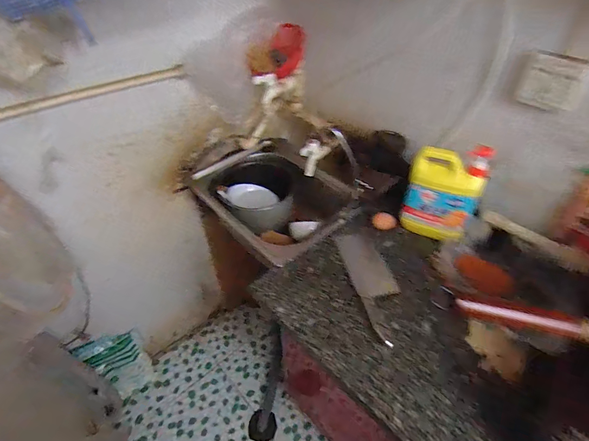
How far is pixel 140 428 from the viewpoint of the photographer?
121.8cm

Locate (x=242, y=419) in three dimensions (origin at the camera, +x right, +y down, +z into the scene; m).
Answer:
(-0.187, 0.721, 1.249)

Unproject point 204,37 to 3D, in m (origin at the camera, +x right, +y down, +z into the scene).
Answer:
(-0.219, -0.445, 0.840)

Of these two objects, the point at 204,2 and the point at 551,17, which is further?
the point at 204,2

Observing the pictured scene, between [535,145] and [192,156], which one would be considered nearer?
[535,145]

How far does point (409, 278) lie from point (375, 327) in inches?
6.51

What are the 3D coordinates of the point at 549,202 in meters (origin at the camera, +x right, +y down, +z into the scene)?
(0.515, -0.036, 0.699)

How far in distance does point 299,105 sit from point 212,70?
25.6 centimetres

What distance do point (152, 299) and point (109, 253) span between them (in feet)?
1.034

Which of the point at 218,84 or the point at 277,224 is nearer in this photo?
the point at 218,84

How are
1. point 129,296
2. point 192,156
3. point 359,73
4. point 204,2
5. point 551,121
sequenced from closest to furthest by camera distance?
point 551,121, point 204,2, point 359,73, point 192,156, point 129,296

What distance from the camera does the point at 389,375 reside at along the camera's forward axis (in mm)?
611

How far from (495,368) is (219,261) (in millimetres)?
1003

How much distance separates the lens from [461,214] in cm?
77.4

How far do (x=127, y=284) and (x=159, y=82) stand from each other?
2.234 ft

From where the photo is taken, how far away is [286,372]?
1.337 metres

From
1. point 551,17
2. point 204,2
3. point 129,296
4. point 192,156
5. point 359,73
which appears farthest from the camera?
point 129,296

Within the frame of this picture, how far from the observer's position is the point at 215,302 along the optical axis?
1.469m

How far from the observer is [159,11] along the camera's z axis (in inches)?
29.34

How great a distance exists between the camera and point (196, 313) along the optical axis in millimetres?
1441

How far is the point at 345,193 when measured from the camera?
3.262 ft

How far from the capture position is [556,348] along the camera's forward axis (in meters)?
0.577

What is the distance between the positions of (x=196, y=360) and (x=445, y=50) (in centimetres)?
135.5
